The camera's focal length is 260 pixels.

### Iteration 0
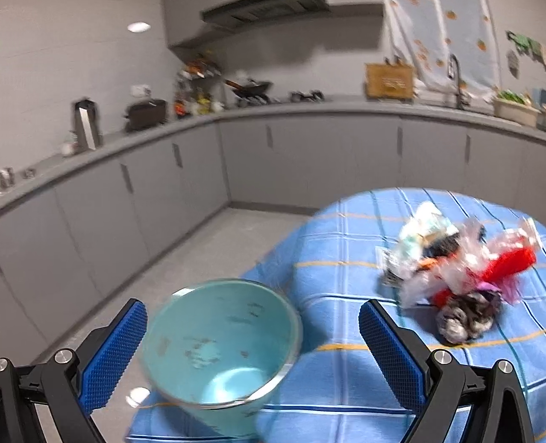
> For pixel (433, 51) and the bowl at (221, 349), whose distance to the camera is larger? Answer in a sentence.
Of the two, pixel (433, 51) and the bowl at (221, 349), the farther is pixel (433, 51).
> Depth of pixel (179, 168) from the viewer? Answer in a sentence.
The distance from the camera to pixel (179, 168) is 153 centimetres.
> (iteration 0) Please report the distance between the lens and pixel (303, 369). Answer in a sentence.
Pixel (303, 369) has a depth from the camera of 27 centimetres.
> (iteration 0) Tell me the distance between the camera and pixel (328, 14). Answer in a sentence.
Pixel (328, 14) is at a depth of 151 centimetres.

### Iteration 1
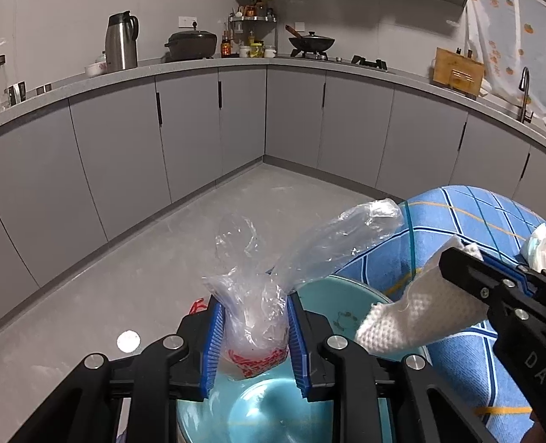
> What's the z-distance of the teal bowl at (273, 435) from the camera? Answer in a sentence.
The distance from the camera to the teal bowl at (273, 435) comes out to 28 centimetres.
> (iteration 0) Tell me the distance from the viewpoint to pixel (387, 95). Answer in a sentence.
Pixel (387, 95) has a depth from the camera of 163 centimetres.
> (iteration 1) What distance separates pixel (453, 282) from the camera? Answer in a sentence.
Pixel (453, 282) is at a depth of 12 centimetres.
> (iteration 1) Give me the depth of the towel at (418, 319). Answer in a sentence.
The towel at (418, 319) sits 13 centimetres from the camera.
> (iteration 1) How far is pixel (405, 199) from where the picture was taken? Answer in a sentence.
The distance from the camera to pixel (405, 199) is 146 centimetres.
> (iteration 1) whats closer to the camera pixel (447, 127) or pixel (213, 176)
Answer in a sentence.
Comparing pixel (447, 127) and pixel (213, 176), the smaller distance from the camera belongs to pixel (447, 127).
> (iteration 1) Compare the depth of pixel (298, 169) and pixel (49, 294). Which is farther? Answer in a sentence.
From the camera's viewpoint, the farther of pixel (298, 169) and pixel (49, 294) is pixel (298, 169).
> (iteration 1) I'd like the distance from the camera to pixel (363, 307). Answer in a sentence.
The estimated depth of pixel (363, 307) from the camera is 25 centimetres.
